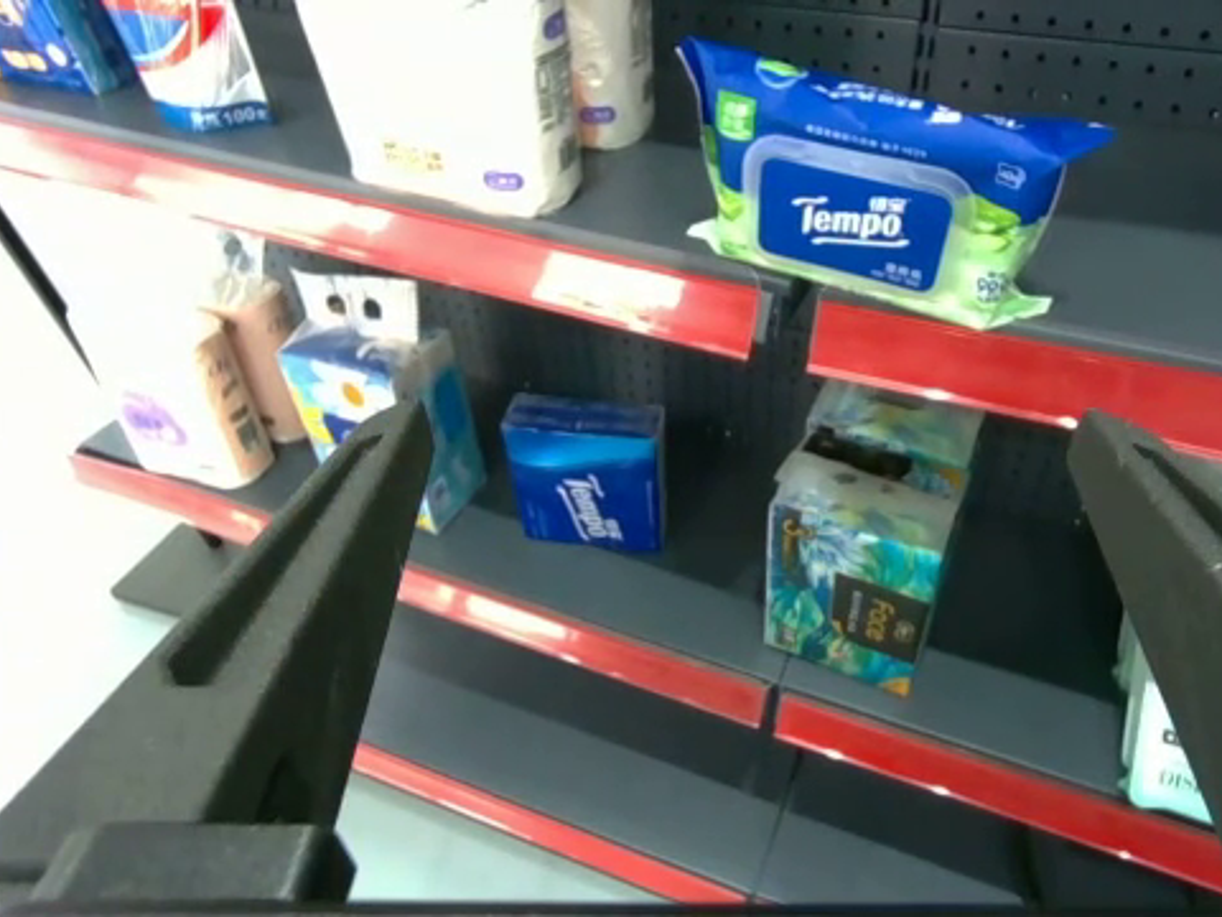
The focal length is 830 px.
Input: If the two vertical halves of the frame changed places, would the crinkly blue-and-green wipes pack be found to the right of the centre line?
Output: no
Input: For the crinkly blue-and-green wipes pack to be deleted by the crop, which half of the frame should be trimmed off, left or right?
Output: right
